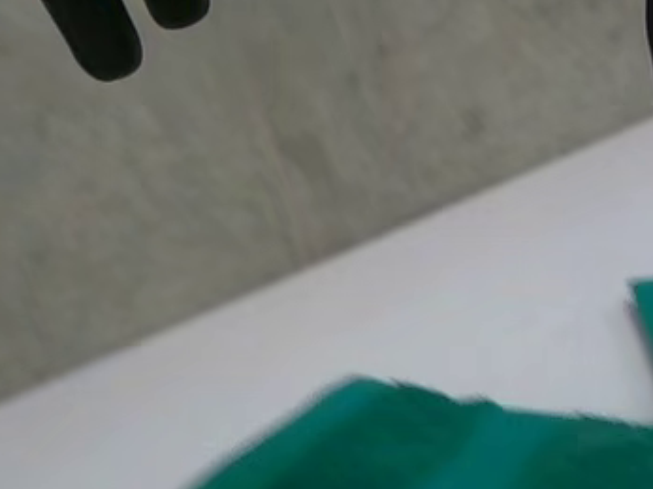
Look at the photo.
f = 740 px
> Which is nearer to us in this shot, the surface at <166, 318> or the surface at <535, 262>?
The surface at <535, 262>
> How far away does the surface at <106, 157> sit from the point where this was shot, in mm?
621 mm
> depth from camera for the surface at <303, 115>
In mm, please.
673 mm
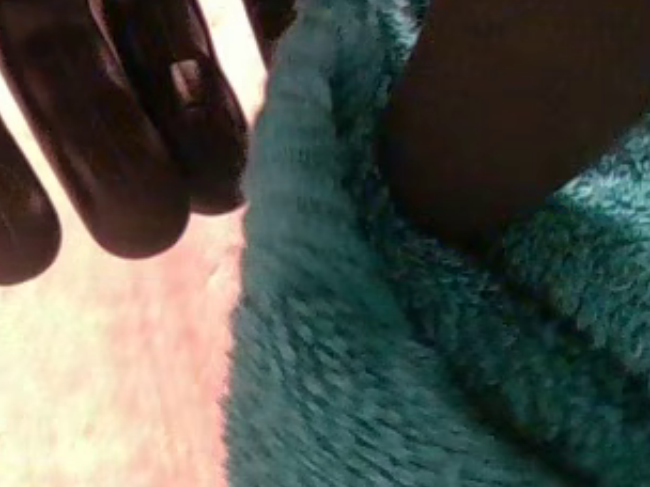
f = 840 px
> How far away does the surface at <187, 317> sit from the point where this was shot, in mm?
669 mm
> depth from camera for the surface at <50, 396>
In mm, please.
617 mm
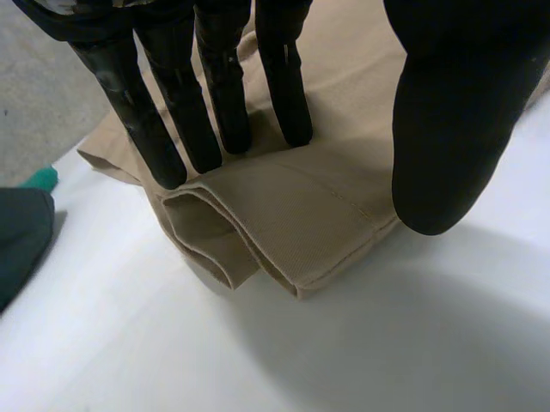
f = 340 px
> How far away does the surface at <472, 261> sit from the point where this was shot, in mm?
124 mm
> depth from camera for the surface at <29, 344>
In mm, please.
198 mm
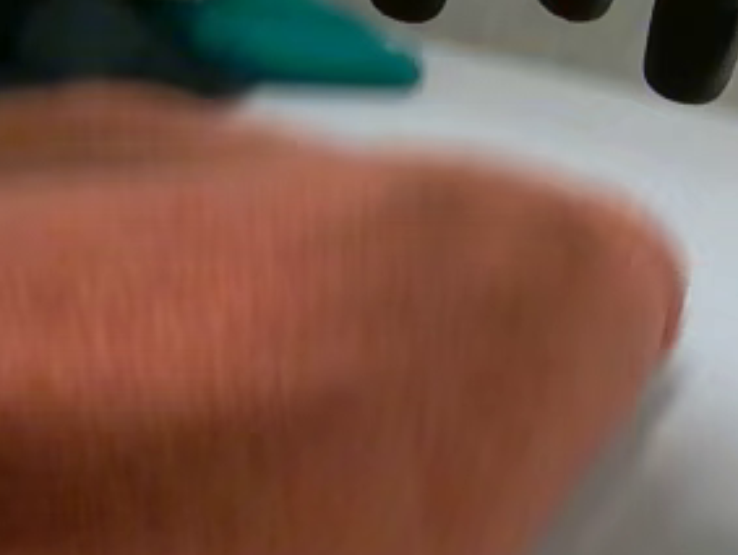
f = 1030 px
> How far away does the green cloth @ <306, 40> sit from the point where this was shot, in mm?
552 mm
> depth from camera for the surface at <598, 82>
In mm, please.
687 mm
